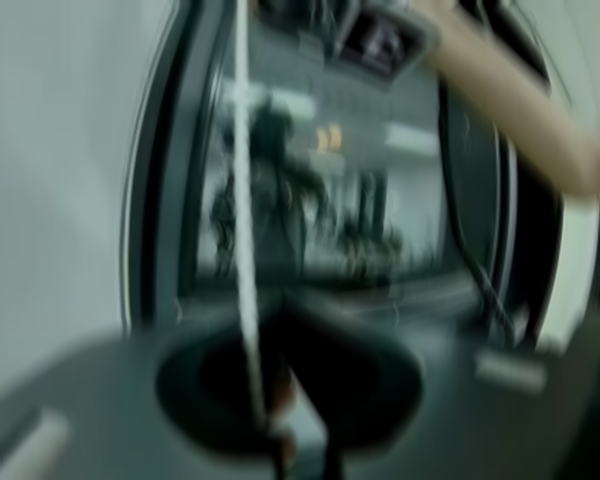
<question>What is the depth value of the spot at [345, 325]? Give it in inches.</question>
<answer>3.1 in</answer>
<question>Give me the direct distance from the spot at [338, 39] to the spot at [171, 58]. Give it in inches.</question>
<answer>9.1 in</answer>
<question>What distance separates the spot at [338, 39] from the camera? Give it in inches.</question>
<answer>4.0 in</answer>
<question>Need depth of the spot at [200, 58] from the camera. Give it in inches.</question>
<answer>8.2 in</answer>
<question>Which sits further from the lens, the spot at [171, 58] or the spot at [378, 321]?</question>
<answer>the spot at [171, 58]</answer>
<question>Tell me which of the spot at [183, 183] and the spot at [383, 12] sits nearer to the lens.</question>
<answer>the spot at [383, 12]</answer>
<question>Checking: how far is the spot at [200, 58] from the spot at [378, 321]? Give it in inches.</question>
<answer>13.3 in</answer>
